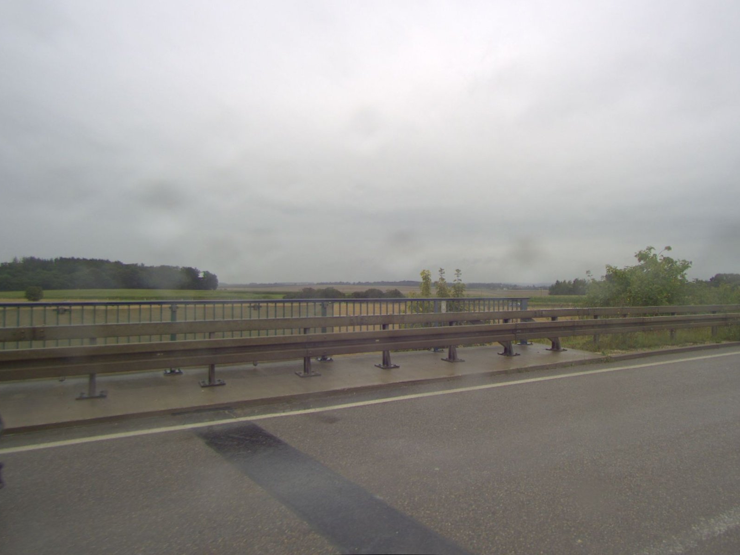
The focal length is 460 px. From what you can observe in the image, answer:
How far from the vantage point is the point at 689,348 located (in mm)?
9798

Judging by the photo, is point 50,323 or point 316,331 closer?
point 50,323

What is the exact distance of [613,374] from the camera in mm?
7100

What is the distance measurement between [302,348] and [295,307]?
1.19 meters

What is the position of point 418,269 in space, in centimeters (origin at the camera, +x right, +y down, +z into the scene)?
(154, -25, 1452)

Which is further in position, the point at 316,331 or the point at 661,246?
the point at 661,246

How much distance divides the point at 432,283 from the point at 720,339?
7.60 meters

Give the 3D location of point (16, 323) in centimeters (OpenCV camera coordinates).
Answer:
(-144, 18, 191)

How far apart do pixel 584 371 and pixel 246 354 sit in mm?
5287

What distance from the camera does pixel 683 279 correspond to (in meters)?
16.7

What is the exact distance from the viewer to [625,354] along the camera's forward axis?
878cm

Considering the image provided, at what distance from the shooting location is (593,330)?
9.43 meters

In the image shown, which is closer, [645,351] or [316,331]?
[316,331]

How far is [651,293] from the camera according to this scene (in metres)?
16.3

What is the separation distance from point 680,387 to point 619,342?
355 centimetres

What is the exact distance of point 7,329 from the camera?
6.25 ft

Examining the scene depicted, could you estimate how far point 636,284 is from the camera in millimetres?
16585

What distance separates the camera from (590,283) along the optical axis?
18.6m

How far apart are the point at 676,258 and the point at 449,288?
9.92 m

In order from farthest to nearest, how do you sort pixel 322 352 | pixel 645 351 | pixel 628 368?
pixel 645 351 → pixel 628 368 → pixel 322 352

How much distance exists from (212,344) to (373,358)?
2633mm

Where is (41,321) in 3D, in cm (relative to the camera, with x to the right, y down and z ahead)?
(-139, 18, 199)

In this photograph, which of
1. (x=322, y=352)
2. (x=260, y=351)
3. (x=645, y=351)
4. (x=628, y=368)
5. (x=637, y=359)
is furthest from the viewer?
(x=645, y=351)
